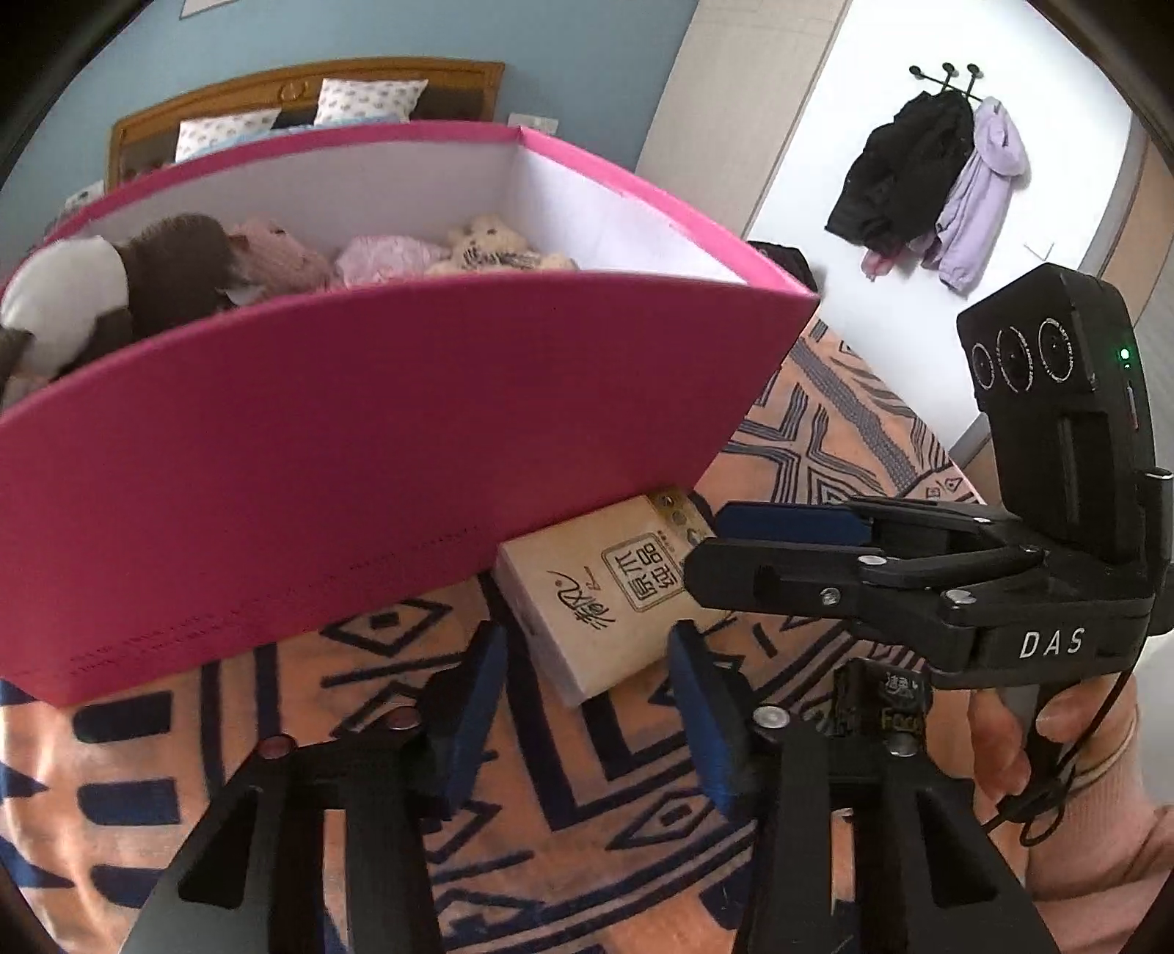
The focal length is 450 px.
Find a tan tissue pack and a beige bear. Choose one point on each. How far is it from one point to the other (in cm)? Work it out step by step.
Tan tissue pack: pixel (610, 588), depth: about 13.1 cm
Beige bear: pixel (485, 239), depth: about 21.6 cm
Difference in the image plane: about 18.9 cm
Depth difference = 21.6 - 13.1 = 8.5 cm
Total distance = sqrt(difference in the image plane^2 + depth difference^2) = sqrt(18.9^2 + 8.5^2) = 20.7 cm
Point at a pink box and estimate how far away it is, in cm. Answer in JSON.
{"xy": [353, 441], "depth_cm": 7.4}
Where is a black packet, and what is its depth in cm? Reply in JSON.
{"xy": [881, 705], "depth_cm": 13.8}
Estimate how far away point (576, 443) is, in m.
0.114
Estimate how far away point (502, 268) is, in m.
0.210
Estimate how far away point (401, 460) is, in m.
0.085
